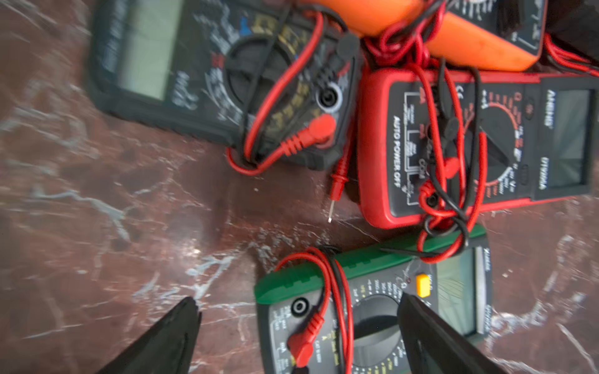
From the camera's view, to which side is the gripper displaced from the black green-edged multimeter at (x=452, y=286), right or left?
Left.

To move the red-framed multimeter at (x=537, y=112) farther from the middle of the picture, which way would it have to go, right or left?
Right.

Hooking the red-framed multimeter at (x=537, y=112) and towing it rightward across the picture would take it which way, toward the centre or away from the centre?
Away from the centre.

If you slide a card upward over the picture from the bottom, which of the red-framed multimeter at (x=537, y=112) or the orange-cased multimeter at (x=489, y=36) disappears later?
The orange-cased multimeter.

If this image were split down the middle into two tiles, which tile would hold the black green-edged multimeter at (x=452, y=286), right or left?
Right.

